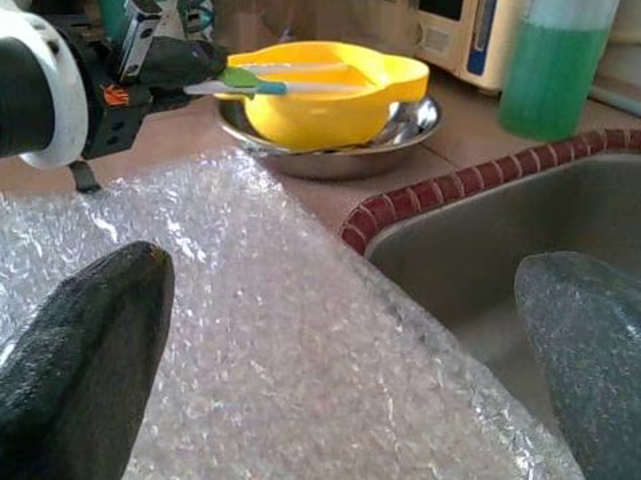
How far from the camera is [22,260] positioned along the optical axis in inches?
9.72

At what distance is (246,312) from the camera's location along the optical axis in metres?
0.217

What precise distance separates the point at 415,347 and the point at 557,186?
26.5 cm

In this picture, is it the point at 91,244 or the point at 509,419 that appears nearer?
the point at 509,419

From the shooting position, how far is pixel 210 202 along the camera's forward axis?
29.0cm

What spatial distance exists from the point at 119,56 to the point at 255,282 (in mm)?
110

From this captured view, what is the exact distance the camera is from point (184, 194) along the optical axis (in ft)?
0.984

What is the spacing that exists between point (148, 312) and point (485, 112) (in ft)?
1.334

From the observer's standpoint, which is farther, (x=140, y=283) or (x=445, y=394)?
(x=445, y=394)

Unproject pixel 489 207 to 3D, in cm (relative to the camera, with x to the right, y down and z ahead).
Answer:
(11.6, -2.3, 37.3)

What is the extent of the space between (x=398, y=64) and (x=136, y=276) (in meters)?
0.317

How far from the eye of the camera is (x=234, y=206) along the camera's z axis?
287 millimetres

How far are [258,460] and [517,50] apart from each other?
0.345m

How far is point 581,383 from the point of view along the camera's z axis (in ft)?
0.267

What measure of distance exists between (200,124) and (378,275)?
23.8cm

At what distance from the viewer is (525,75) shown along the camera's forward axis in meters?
0.389

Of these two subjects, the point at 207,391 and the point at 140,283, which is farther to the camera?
the point at 207,391

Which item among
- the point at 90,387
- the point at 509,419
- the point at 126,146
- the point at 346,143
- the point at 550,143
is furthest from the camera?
the point at 550,143

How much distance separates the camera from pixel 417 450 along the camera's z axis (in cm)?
16.6

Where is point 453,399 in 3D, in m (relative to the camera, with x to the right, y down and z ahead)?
(0.044, 0.053, 0.180)

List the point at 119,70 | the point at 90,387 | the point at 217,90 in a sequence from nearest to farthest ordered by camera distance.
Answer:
the point at 90,387 < the point at 119,70 < the point at 217,90

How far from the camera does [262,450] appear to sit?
0.166m

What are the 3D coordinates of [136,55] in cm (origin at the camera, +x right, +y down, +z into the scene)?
(-7.7, -7.7, 21.8)
